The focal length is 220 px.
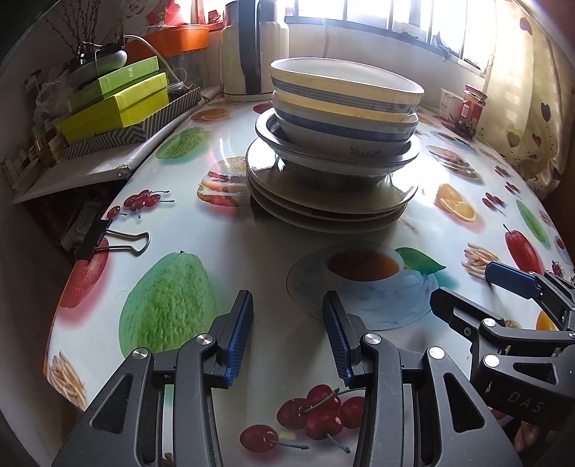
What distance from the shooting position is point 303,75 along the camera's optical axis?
9.3 cm

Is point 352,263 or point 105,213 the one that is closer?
point 352,263

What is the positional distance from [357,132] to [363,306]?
0.104 m

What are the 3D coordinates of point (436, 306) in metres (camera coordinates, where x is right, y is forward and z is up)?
(0.094, 0.110, -0.041)

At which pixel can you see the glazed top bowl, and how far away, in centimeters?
[344, 91], 9.2 centimeters

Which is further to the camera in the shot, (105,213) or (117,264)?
(105,213)

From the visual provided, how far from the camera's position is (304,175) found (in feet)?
0.469

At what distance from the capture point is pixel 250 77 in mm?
334

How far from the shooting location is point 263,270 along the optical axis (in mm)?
144

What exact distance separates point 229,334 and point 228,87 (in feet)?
1.544

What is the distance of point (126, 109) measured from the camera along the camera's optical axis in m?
0.258

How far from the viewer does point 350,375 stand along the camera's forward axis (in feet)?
0.201

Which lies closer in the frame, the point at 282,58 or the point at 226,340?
the point at 226,340

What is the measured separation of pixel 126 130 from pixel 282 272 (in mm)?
367

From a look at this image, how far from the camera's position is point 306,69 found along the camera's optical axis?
0.482 ft

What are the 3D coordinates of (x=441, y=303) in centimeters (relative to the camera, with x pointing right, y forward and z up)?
(9.4, 10.5, -3.8)

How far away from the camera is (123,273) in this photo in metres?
0.139

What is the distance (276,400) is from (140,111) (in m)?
0.467
